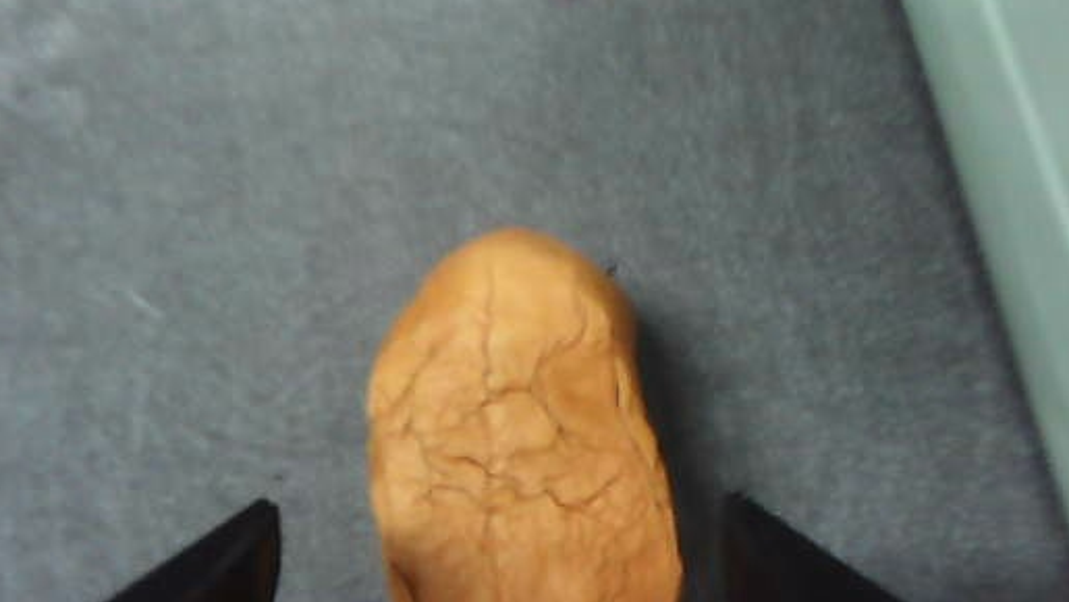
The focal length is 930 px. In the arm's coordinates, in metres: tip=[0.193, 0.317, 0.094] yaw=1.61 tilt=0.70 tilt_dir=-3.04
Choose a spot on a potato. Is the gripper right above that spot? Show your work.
Potato: pixel (519, 493)
Where the gripper would land: (510, 543)
Error right in the picture ≈ 0.001 m
Error up in the picture ≈ 0.007 m
Picture right, in the arm's axes = (cos(yaw), sin(yaw)) = (cos(1.61), sin(1.61)) = (-0.039, 0.999)
Picture up, in the arm's axes = (-sin(yaw), cos(yaw)) = (-0.999, -0.039)
Move = error right * picture right + error up * picture up = 0.001 * (-0.039, 0.999) + 0.007 * (-0.999, -0.039) = (-0.007, 0.001) m
New position = tip + move = (0.193, 0.317) + (-0.007, 0.001) = (0.186, 0.318) m
Length of the move = sqrt((-0.007)^2 + 0.001^2) = 0.007 m
Lined up (within 0.02 m)? 0.007 < 0.02, so yes
